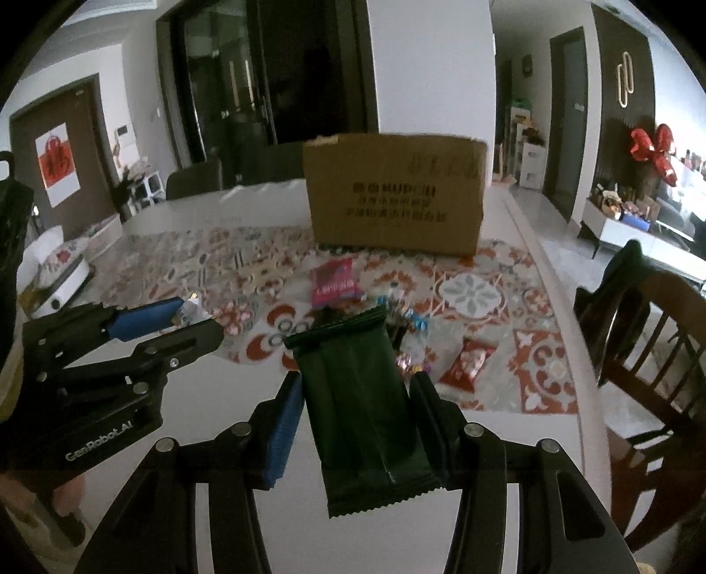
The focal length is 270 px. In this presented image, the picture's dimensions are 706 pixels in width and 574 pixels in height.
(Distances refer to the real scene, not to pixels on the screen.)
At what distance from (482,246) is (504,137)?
381.5 centimetres

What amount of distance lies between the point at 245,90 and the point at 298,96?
0.375 meters

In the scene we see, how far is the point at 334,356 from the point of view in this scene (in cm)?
12.3

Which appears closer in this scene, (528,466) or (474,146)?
(528,466)

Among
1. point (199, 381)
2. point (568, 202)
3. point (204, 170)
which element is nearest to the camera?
point (199, 381)

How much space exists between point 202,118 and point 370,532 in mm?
2260

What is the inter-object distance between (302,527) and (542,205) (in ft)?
10.723

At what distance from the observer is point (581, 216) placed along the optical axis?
171.2 cm

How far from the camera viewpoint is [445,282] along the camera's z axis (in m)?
0.314

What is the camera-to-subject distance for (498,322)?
258 mm

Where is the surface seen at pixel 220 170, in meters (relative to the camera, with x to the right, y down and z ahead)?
(-0.484, -0.475, 0.793)

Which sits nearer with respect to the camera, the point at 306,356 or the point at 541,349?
the point at 306,356

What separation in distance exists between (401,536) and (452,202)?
331mm

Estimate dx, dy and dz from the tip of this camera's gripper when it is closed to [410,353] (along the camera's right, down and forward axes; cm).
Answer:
(4.7, 0.8, 11.4)

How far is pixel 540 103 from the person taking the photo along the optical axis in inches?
84.54

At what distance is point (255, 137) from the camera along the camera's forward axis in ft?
4.785

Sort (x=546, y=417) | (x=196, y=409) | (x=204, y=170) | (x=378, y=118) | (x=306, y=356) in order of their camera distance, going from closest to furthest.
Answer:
(x=306, y=356), (x=546, y=417), (x=196, y=409), (x=204, y=170), (x=378, y=118)

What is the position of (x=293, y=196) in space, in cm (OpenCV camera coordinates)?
(-15.4, -26.1, 60.9)

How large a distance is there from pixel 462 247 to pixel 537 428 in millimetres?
239

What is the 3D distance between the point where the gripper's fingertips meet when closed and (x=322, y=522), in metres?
0.114

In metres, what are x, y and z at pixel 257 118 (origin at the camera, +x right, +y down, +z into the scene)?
(-0.638, -1.185, 1.358)

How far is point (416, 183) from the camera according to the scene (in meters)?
0.294

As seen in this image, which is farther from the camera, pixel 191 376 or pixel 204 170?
pixel 204 170

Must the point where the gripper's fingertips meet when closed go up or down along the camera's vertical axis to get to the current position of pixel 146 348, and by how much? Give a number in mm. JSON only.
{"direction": "up", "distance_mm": 18}

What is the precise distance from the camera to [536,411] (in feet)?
0.589

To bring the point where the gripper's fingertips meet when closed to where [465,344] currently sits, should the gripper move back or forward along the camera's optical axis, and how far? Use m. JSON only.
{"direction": "forward", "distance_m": 0.095}

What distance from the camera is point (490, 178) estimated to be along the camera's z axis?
1186mm
